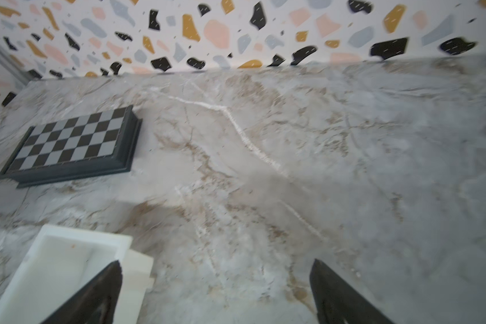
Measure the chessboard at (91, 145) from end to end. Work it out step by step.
Actual size ≈ 25.1 cm
Endpoints: (5, 164), (138, 136)
Apparent size = sqrt((138 - 5)^2 + (164 - 136)^2) = 136 px
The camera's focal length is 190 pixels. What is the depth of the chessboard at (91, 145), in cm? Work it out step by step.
Depth = focal length * actual size / apparent size = 190 * 25.1 / 136 = 35.1 cm
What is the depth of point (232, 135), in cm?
33.5
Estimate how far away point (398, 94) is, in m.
0.307
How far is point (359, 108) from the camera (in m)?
0.308
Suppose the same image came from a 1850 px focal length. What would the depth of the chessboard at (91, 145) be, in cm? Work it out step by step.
Depth = focal length * actual size / apparent size = 1850 * 25.1 / 136 = 341.4 cm
